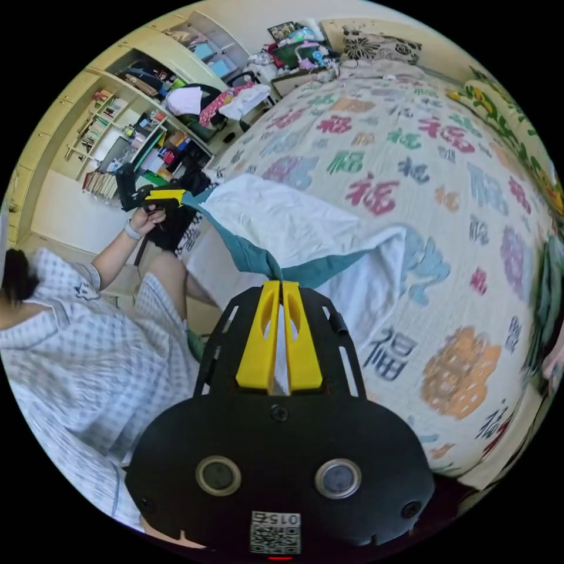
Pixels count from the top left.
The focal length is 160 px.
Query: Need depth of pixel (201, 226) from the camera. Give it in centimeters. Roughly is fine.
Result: 53 centimeters.
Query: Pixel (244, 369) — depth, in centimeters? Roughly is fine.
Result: 6 centimeters.
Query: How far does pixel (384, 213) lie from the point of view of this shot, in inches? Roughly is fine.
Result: 11 inches.
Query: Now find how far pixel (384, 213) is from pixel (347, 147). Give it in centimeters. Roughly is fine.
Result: 25 centimeters.
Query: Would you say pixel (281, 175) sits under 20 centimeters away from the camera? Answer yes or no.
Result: No.
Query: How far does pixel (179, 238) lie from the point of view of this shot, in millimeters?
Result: 528 millimeters.
